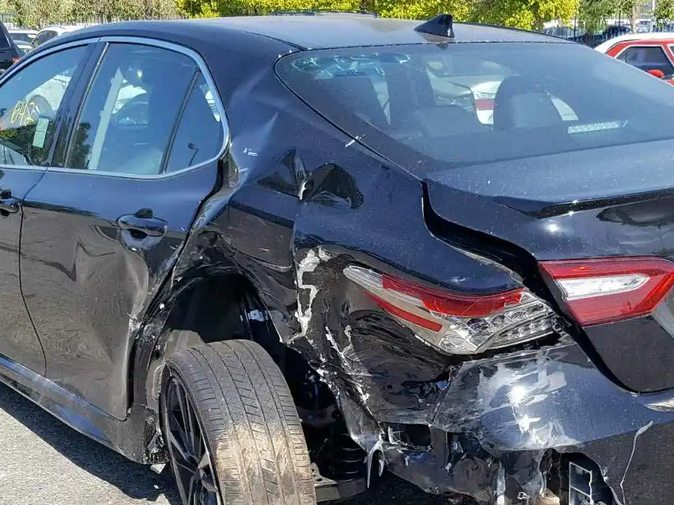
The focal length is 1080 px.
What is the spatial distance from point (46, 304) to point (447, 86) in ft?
5.46

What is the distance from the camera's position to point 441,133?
3078mm

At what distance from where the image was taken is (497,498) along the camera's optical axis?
2506 mm

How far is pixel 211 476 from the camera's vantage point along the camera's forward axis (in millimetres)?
3184

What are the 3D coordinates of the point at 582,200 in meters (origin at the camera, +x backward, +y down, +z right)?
(-2.53, -0.12, 0.58)

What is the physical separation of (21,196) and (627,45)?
10.9m

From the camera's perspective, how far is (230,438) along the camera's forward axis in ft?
9.94

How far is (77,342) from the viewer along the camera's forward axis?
12.5 feet

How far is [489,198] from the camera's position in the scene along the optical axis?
2.61 metres

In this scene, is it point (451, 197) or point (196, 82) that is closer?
point (451, 197)

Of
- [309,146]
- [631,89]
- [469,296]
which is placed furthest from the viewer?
[631,89]

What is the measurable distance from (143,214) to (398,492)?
1.36m

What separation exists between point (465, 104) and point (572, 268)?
98 cm

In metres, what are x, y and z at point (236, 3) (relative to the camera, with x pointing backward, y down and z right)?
(-27.99, -6.33, -2.53)

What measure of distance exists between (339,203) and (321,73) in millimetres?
585

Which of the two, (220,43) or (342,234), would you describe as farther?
(220,43)

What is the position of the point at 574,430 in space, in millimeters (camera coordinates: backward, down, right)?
(-2450, 408, 544)

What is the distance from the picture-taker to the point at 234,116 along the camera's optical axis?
3270 mm

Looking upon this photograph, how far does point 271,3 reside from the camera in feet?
90.9

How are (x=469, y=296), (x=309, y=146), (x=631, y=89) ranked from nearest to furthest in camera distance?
1. (x=469, y=296)
2. (x=309, y=146)
3. (x=631, y=89)

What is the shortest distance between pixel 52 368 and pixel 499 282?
2.14 metres

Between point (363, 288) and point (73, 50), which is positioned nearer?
point (363, 288)

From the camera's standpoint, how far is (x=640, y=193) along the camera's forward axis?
257 cm
